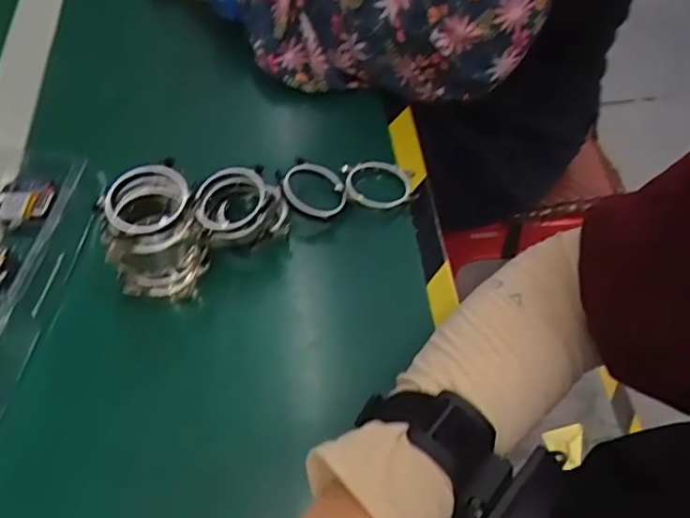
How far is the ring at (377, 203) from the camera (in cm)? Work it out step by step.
Opposite edges: (344, 184), (411, 184)
Actual span ≈ 4.8 cm
Apparent span = 411 - 344 = 67 px
Focal length ≈ 610 px
Depth = focal length · actual span / apparent span = 610 · 4.8 / 67 = 43.7 cm
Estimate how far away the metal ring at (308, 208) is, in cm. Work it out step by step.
Opposite edges: (282, 190), (345, 190)
Actual span ≈ 4.5 cm
Apparent span = 345 - 282 = 63 px
Depth = focal length · actual span / apparent span = 610 · 4.5 / 63 = 43.6 cm
